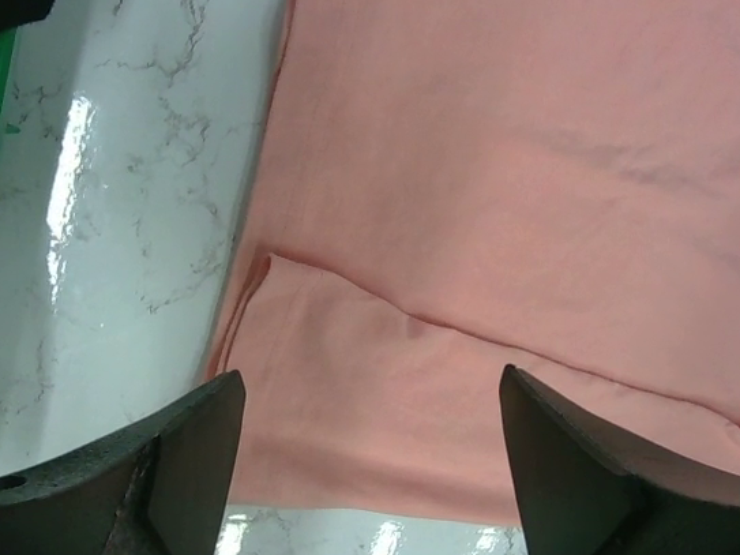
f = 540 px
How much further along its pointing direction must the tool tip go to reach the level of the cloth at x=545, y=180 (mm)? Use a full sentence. To be level with the cloth at x=545, y=180, the gripper must still advance 149 mm.
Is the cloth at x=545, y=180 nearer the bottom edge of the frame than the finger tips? No.
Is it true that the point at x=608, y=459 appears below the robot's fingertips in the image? Yes.
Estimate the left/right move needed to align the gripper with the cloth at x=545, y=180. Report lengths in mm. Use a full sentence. Compared with the fingertips, the cloth at x=545, y=180 sits off to the side by 90 mm to the right.
